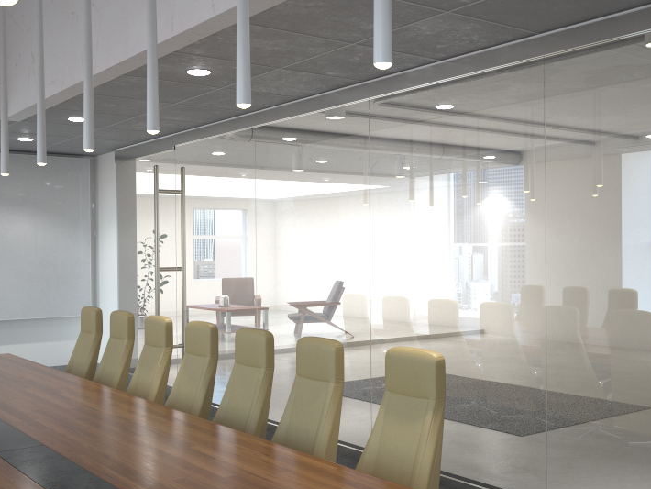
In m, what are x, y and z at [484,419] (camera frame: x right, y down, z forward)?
(1.25, 1.37, 6.33)

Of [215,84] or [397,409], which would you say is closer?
[397,409]

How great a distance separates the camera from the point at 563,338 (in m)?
5.73

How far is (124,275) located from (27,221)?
1.72 m

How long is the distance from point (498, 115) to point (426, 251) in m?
1.32

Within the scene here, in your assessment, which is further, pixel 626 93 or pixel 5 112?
pixel 5 112

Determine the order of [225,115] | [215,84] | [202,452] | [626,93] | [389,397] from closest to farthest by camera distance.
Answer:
[202,452] < [389,397] < [626,93] < [215,84] < [225,115]

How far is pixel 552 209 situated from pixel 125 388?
4.14m

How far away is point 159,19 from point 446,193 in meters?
2.61

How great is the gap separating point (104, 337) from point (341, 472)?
31.5 ft

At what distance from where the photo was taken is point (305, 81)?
24.4ft

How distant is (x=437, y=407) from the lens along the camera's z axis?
4.35 m

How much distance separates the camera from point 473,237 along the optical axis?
21.1ft

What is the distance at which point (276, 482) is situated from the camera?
3.72 meters

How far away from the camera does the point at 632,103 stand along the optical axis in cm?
529

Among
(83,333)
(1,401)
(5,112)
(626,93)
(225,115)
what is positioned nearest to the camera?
(626,93)

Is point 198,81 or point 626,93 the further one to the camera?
point 198,81

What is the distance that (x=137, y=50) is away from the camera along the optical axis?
6340 mm

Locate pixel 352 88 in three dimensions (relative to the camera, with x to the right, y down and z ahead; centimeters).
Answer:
(25, -146, 762)

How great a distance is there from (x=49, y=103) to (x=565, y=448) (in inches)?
236

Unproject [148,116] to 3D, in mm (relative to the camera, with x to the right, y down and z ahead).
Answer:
(-987, -717, 4578)

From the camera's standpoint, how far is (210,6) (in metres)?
5.38

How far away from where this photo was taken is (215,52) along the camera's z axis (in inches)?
250
